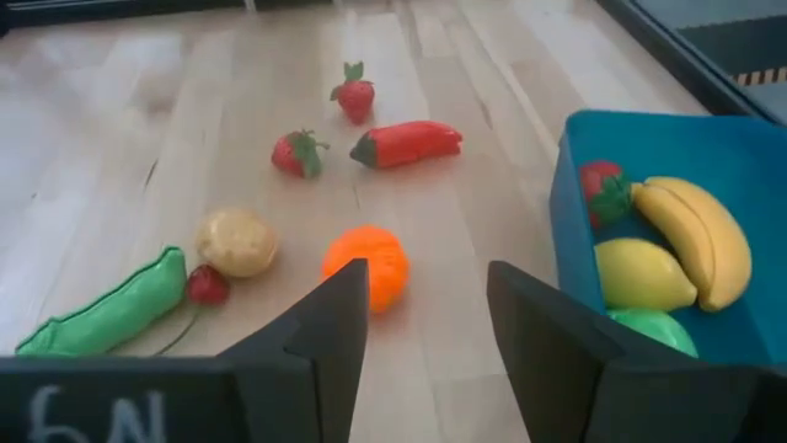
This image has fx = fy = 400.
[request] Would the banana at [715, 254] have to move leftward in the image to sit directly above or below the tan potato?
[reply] yes
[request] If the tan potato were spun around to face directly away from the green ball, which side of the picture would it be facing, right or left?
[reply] left
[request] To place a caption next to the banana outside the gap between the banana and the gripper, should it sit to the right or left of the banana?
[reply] right
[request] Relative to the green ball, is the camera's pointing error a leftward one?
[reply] yes
